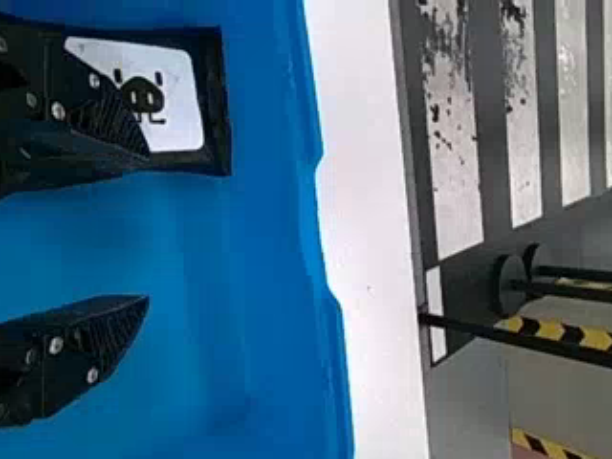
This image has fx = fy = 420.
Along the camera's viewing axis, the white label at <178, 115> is 9.0 inches out.
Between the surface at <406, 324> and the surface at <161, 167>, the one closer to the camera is the surface at <161, 167>.
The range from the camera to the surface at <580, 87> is 115.7 inches.
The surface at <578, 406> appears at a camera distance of 81.3 inches.
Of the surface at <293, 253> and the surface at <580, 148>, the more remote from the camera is the surface at <580, 148>.
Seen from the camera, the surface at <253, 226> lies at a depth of 10.4 inches.
